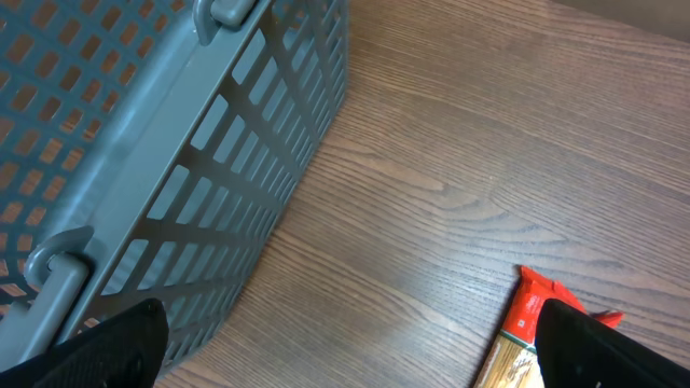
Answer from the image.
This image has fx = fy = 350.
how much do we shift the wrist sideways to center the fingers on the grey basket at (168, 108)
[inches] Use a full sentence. Measured left/right from the fingertips, the grey basket at (168, 108) sits 2.7 in to the left.
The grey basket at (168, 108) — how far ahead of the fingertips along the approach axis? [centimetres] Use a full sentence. Looking down the gripper's axis, the fingertips are behind the grey basket at (168, 108) by 6.8 cm.
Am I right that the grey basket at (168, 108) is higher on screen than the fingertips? Yes.
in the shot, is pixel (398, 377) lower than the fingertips Yes.
